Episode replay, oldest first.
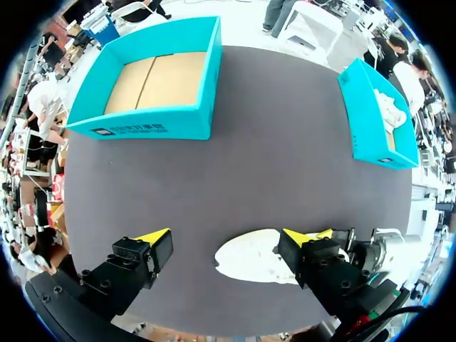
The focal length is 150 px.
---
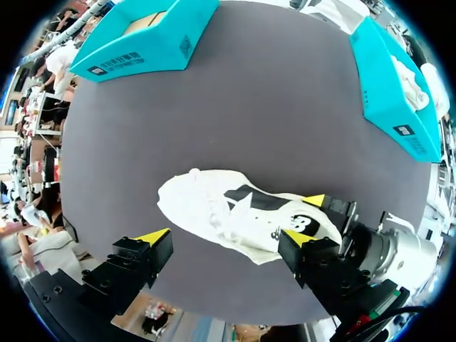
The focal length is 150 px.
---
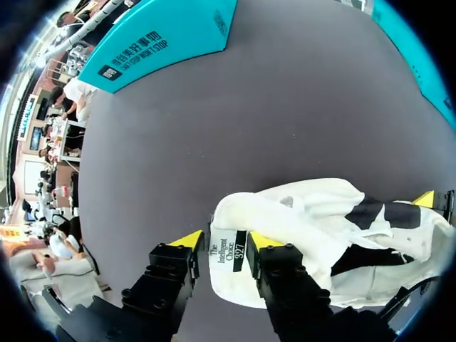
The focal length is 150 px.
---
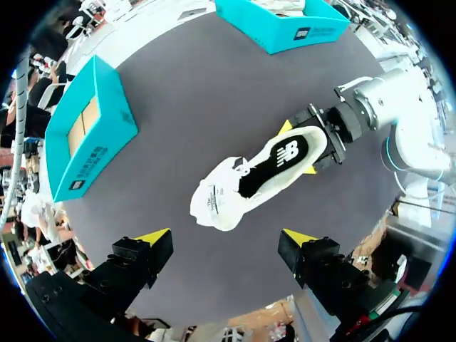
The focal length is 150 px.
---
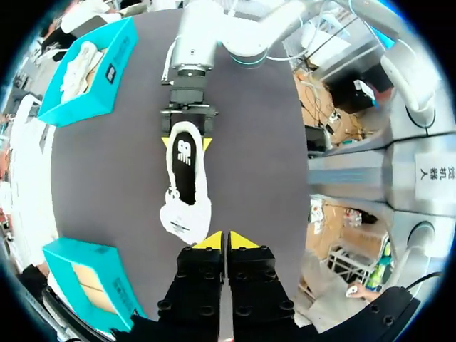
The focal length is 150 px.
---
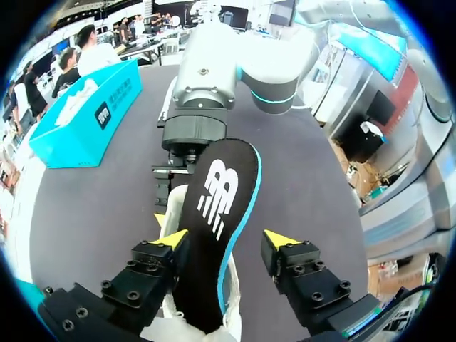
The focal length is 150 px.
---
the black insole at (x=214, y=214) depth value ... 4.2 inches.
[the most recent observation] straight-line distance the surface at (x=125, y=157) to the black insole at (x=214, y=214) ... 11.4 inches.
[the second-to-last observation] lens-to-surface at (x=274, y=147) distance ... 17.4 inches.
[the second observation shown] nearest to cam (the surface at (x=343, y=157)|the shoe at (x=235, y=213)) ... The shoe at (x=235, y=213).
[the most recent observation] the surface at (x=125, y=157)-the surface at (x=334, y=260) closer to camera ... The surface at (x=334, y=260).
